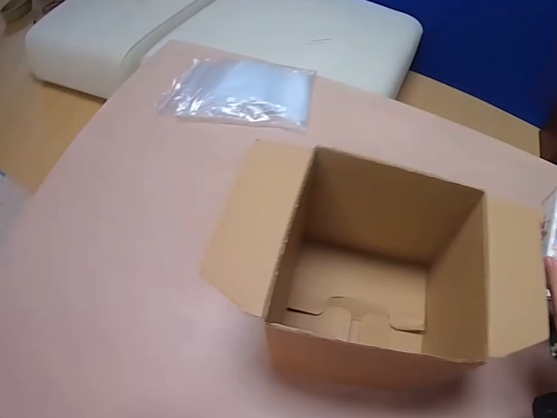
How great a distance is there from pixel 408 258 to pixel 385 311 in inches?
2.88

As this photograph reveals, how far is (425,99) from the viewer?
1.690 metres

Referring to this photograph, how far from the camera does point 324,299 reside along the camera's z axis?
0.377 meters

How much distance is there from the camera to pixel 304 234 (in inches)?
15.82

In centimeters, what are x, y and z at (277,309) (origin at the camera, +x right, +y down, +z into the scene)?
(-0.4, 9.5, 35.4)

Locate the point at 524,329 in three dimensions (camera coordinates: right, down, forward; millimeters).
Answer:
(168, 87, 212)

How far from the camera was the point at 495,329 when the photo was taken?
216mm

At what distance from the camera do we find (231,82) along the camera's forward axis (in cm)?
54.4

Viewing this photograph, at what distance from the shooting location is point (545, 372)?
0.327m

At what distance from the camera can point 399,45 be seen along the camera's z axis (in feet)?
4.572

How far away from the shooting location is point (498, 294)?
0.758 feet

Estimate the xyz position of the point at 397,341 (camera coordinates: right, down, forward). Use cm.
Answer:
(11.8, 13.8, 35.7)

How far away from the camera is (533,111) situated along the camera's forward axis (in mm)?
1600
